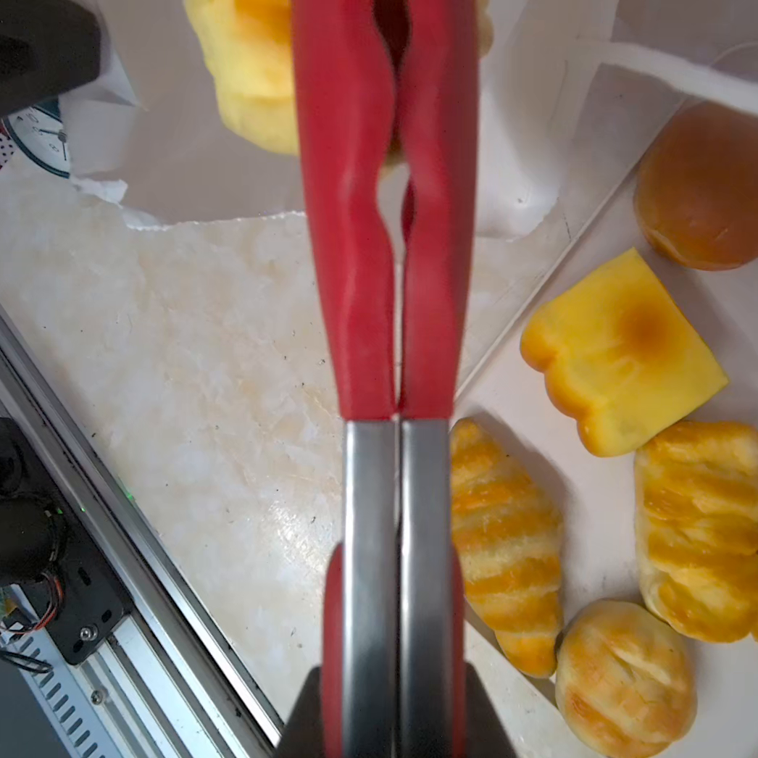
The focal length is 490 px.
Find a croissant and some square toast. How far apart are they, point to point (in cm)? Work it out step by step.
Croissant: pixel (506, 542), depth ≈ 28.1 cm
Square toast: pixel (624, 353), depth ≈ 27.1 cm
Difference in the image plane ≈ 11.8 cm
Depth difference = 28.1 − 27.1 = 1.0 cm
Distance = √(difference in the image plane² + depth difference²) = √(11.8² + 1.0²) = 11.8 cm
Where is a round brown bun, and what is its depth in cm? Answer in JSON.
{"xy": [730, 187], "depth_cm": 26.9}
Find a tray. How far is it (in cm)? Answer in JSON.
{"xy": [754, 711], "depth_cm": 29.2}
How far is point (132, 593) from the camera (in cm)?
38.5
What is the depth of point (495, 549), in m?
0.28
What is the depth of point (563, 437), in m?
0.32
